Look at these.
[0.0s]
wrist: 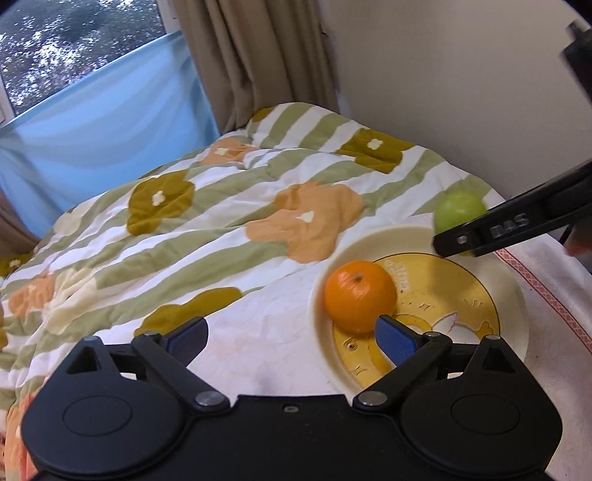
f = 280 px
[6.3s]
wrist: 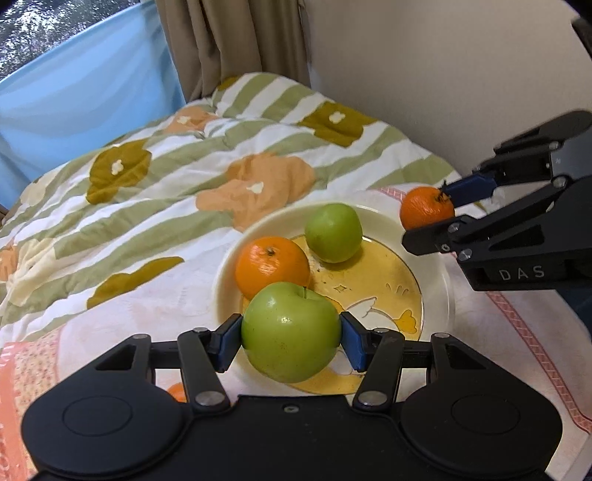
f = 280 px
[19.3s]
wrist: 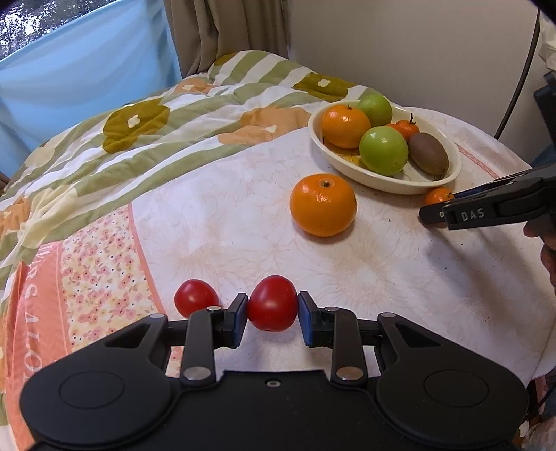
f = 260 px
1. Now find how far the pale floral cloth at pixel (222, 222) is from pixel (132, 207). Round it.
~5 inches
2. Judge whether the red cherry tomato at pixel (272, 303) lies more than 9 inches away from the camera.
no
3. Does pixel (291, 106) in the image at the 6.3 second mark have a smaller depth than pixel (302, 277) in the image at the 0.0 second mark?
no
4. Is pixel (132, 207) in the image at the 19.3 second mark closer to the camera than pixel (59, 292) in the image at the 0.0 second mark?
yes
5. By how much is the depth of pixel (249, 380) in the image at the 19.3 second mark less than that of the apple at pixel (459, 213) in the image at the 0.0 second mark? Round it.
4 inches
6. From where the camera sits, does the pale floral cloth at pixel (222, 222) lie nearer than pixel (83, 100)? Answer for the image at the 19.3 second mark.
yes
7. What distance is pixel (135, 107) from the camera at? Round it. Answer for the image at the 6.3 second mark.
~40 inches
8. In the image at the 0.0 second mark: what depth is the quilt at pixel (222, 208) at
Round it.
~27 inches
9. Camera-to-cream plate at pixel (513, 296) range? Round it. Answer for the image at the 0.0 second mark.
~8 inches
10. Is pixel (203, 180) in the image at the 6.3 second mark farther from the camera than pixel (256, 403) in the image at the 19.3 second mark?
yes
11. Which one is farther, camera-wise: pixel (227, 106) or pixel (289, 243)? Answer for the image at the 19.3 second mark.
pixel (227, 106)
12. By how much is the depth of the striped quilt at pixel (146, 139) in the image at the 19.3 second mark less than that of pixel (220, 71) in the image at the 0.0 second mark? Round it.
9 inches
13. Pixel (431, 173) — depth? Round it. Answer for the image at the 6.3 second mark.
~22 inches
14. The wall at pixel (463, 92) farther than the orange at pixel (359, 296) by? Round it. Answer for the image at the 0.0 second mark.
~17 inches
